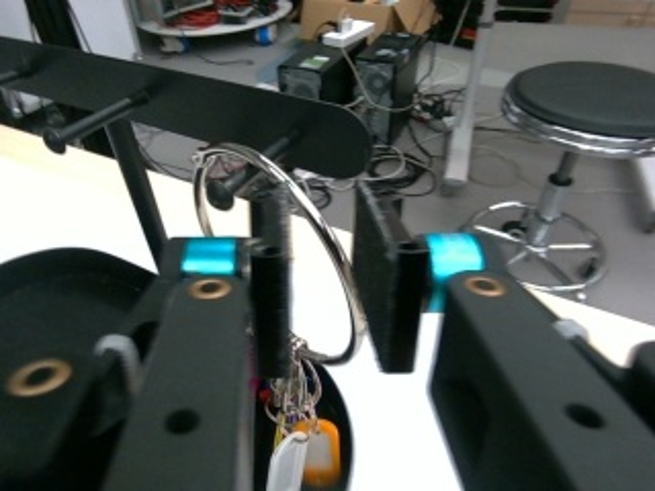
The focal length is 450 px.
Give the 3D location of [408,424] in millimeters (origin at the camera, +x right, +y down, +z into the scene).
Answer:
(45, 102, 257)

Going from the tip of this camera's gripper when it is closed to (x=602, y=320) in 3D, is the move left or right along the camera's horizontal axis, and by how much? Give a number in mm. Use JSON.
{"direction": "right", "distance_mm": 195}

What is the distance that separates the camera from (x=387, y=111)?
158.7 cm

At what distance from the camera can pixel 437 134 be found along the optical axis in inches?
71.49

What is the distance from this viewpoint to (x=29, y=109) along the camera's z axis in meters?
1.862

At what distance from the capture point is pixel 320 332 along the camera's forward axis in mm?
303

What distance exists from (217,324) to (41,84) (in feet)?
0.586

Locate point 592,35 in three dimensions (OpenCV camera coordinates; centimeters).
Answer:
(78.8, -62.8, 140.0)

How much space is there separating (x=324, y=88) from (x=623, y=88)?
33.34 inches

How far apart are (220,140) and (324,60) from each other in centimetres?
143.7

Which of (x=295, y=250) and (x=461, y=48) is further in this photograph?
(x=461, y=48)

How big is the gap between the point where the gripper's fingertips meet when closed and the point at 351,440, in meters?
0.138

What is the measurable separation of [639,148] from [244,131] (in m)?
0.832

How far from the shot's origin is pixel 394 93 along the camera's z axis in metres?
1.569

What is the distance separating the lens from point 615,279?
3.991ft

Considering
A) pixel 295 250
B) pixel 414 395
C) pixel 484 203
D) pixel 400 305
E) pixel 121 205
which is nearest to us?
pixel 400 305

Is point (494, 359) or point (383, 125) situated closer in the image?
point (494, 359)

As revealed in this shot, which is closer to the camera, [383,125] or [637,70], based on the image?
[637,70]

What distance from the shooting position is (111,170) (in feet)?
1.553

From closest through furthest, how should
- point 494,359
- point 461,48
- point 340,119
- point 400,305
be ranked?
1. point 494,359
2. point 400,305
3. point 340,119
4. point 461,48

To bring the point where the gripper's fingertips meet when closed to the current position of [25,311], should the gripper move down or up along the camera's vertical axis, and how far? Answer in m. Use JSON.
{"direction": "down", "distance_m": 0.043}

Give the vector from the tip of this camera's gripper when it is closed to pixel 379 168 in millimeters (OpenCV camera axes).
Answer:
(187, -285, 1531)

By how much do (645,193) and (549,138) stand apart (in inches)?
32.18

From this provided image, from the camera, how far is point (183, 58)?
2525 millimetres

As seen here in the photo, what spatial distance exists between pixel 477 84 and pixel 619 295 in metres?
0.812

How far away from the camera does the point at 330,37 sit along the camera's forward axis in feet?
5.133

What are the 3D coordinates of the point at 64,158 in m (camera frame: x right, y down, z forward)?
(-0.311, -0.103, 0.497)
